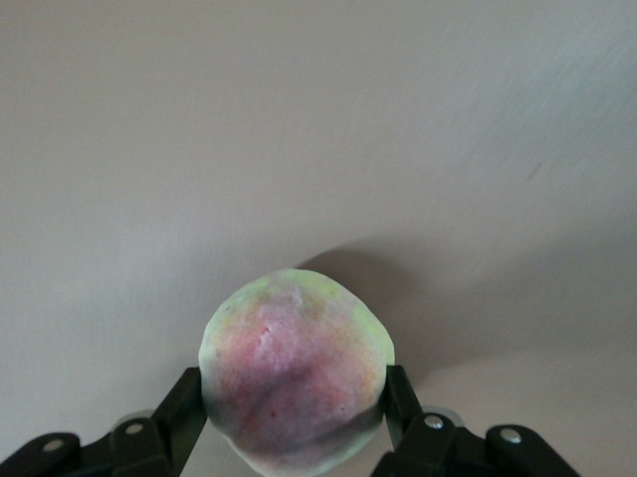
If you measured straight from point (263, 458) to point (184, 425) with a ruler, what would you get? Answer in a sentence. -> It's about 1.1 inches.
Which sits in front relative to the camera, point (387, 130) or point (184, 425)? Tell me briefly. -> Looks like point (184, 425).
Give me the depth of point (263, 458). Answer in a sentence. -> Its depth is about 5.0 inches.
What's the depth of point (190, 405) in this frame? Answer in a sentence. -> I'd say 5.2 inches.
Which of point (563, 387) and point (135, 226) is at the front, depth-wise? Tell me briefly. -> Point (563, 387), by the look of it.
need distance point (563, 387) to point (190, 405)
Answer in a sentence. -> It's about 6.3 inches.
